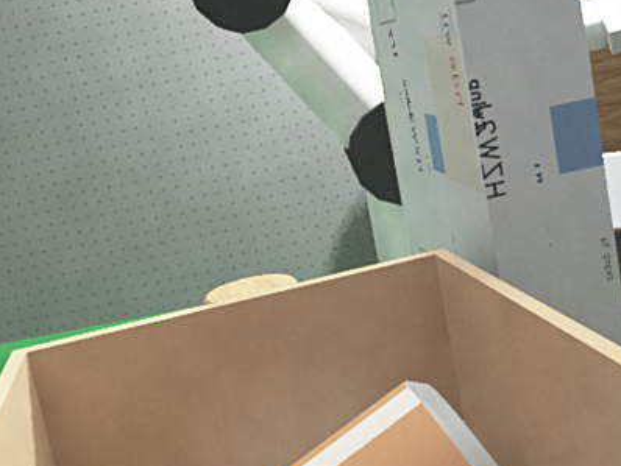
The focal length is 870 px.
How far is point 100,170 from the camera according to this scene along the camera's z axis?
1.032 meters

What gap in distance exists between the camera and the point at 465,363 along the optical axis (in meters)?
0.401

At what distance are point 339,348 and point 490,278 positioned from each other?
88mm

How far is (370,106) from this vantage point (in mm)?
773

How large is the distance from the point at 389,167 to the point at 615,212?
145.1 cm

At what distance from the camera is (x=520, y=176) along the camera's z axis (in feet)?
1.243

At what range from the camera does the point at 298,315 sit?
402 mm

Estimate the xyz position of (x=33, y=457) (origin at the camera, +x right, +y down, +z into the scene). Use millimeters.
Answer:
(-109, 89, 354)

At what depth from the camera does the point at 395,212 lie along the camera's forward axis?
31.32 inches

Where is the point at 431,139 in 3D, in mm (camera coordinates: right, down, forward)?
(63, -49, 452)

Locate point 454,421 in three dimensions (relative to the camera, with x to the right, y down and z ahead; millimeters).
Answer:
(33, 43, 203)

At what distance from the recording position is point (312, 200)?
1.038 meters

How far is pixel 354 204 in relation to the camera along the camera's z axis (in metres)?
1.039

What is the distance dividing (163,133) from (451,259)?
0.684 metres

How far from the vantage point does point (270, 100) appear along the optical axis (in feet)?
3.328

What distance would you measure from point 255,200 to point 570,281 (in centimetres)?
67.6
